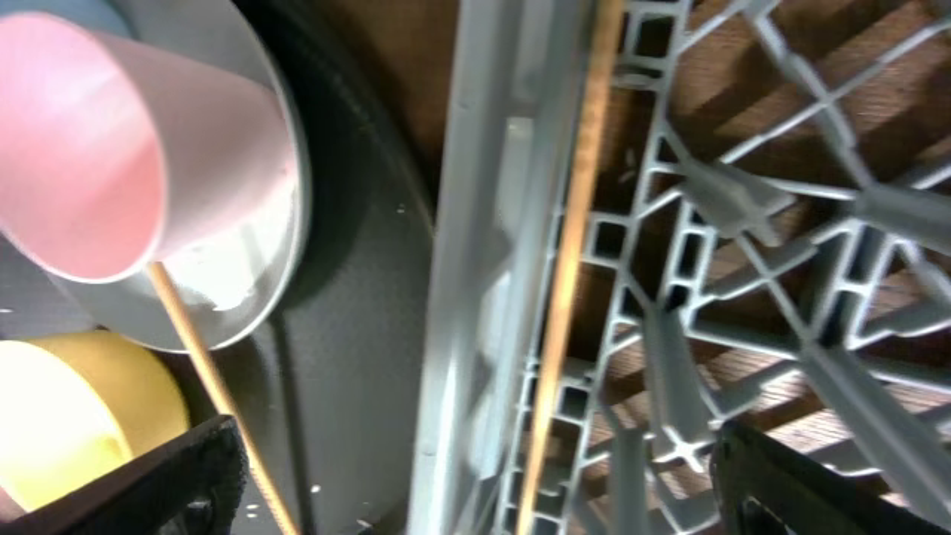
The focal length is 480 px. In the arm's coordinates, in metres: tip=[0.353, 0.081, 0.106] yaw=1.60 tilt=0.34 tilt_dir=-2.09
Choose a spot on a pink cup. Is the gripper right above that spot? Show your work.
Pink cup: at (97, 198)
Where the gripper would land: (526, 333)
Gap right in the image ≈ -0.155 m
Gap up in the image ≈ 0.038 m
Image right, in the arm's axes = (cos(yaw), sin(yaw)) = (cos(1.60), sin(1.60)) = (-0.029, 1.000)
Image up, in the arm's axes = (-sin(yaw), cos(yaw)) = (-1.000, -0.029)
Move = gap right × image right + gap up × image up = -0.155 × (-0.029, 1.000) + 0.038 × (-1.000, -0.029) = (-0.034, -0.156) m
New position = tip + move = (0.353, 0.081) + (-0.034, -0.156) = (0.319, -0.075) m
Length of the move = √((-0.034)² + (-0.156)²) = 0.160 m
Lined up (within 0.02 m)? 0.160 ≥ 0.02, so no
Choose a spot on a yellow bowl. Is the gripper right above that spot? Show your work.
Yellow bowl: at (83, 363)
Where the gripper would land: (526, 333)
Gap right in the image ≈ -0.227 m
Gap up in the image ≈ -0.051 m
Image right, in the arm's axes = (cos(yaw), sin(yaw)) = (cos(1.60), sin(1.60)) = (-0.029, 1.000)
Image up, in the arm's axes = (-sin(yaw), cos(yaw)) = (-1.000, -0.029)
Move = gap right × image right + gap up × image up = -0.227 × (-0.029, 1.000) + (-0.051) × (-1.000, -0.029) = (0.058, -0.226) m
New position = tip + move = (0.353, 0.081) + (0.058, -0.226) = (0.411, -0.145) m
Length of the move = √(0.058² + (-0.226)²) = 0.233 m
Lined up (within 0.02 m)? 0.233 ≥ 0.02, so no
